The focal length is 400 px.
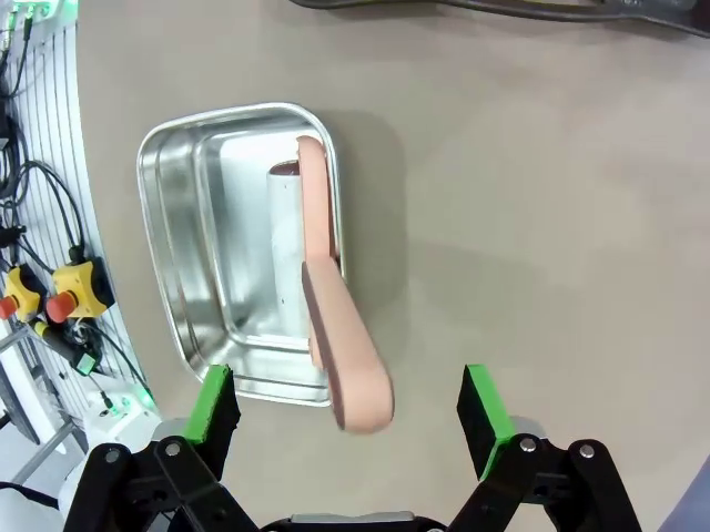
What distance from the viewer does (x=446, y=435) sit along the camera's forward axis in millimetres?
306

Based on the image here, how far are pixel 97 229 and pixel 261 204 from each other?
401mm

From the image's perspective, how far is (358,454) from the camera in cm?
33.6

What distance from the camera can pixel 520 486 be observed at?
0.08 metres

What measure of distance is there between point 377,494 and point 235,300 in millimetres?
237

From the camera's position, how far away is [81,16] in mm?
235

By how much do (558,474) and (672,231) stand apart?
0.696 feet

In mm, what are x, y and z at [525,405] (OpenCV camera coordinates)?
(128, 103, 278)

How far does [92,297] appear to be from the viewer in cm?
49.6

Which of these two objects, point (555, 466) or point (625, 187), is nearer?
point (555, 466)

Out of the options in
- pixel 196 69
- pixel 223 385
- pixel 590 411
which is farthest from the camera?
pixel 590 411

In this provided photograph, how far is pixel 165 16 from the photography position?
0.23 metres

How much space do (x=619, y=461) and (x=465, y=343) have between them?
0.21m

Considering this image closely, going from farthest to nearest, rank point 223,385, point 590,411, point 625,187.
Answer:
1. point 590,411
2. point 625,187
3. point 223,385

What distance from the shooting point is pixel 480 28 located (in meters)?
0.19

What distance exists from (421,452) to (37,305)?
71.7cm

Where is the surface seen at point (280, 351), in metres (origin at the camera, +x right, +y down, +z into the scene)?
(-0.060, 0.061, 0.298)

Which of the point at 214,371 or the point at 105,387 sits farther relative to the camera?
the point at 105,387

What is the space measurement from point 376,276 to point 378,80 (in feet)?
0.41

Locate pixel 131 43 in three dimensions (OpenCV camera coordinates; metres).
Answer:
(-0.175, -0.176, 0.238)

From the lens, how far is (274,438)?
13.91 inches

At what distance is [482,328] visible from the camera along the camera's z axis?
0.861ft
